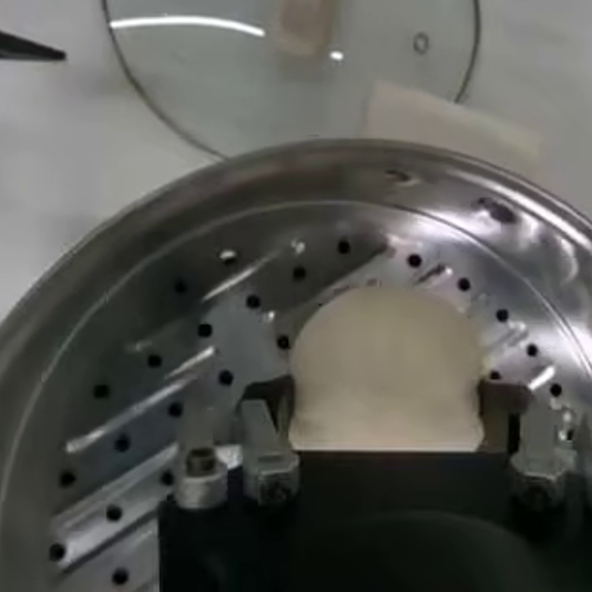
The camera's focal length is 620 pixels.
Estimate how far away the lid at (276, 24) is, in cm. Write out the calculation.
Actual size ≈ 27.1 cm
Opposite edges: (111, 24), (477, 24)
Size in pixels = 477 − 111 = 366 px
Depth = focal length × actual size / size in pixels = 620 × 27.1 / 366 = 45.9 cm
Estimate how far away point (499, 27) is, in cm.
49.4
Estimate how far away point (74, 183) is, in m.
0.409
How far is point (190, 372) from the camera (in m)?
0.276
